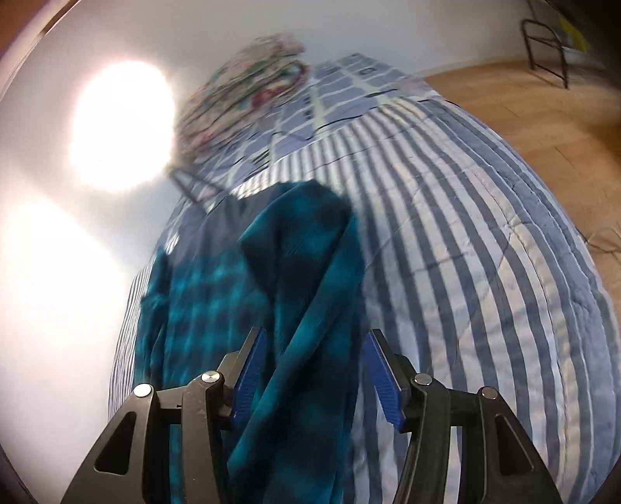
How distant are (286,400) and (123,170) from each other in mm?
1086

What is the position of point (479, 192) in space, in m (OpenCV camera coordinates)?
(0.164, -0.074, 0.180)

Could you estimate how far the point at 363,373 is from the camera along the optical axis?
0.169 meters

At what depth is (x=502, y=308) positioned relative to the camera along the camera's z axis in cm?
13.0

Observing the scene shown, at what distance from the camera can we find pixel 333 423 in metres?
0.147

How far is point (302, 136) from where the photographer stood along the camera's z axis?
19.54 inches

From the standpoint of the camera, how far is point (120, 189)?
0.705 m

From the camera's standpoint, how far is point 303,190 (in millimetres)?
252

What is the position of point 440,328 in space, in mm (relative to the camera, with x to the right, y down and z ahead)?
(96, 43, 153)

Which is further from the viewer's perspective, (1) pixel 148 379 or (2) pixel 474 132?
(1) pixel 148 379

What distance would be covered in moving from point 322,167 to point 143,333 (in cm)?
42.0

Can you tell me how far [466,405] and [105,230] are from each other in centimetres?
100.7

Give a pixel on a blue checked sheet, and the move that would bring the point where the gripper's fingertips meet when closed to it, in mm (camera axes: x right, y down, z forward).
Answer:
(349, 89), offset (113, -549, 403)

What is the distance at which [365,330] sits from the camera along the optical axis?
18.6 cm

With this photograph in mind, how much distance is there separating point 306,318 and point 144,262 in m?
0.861

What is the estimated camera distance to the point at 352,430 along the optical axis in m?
0.148

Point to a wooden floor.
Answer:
(524, 109)

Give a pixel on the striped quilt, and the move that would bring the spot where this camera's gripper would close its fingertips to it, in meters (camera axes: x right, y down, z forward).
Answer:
(466, 233), offset (0.134, -0.068, 0.043)

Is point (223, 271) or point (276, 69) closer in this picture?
point (223, 271)

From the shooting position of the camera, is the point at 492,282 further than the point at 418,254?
No
